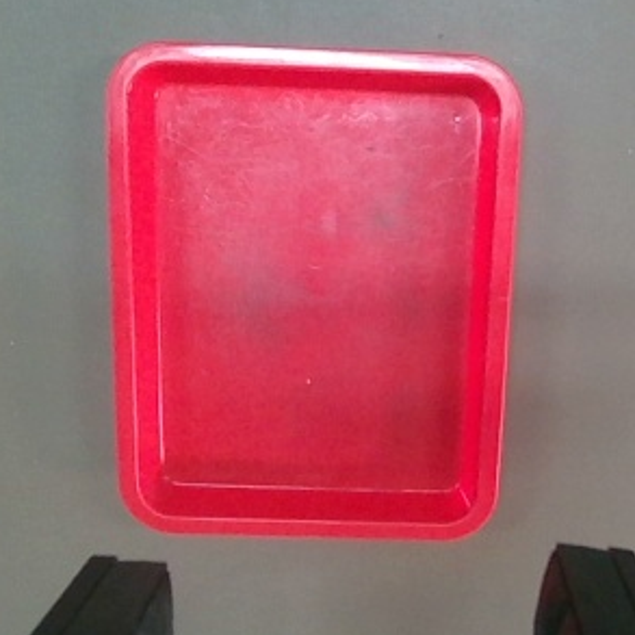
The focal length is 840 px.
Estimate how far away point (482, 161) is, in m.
0.566
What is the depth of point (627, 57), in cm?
55.8
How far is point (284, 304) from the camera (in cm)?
58.5
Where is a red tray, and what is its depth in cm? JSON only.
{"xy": [315, 200], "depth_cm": 57.1}
